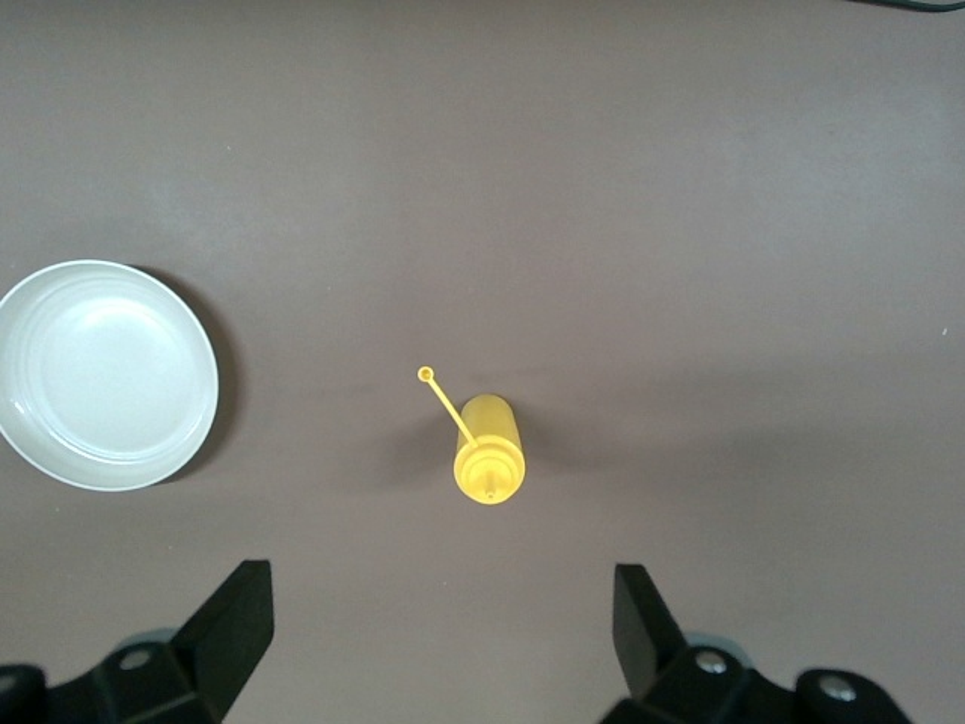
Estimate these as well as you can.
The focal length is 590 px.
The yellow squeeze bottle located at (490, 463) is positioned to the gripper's right.
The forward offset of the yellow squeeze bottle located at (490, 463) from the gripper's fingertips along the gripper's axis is 8 inches.
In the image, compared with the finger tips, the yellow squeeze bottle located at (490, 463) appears higher.
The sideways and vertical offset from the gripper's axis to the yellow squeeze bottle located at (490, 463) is 1 inch to the right and 1 inch down.
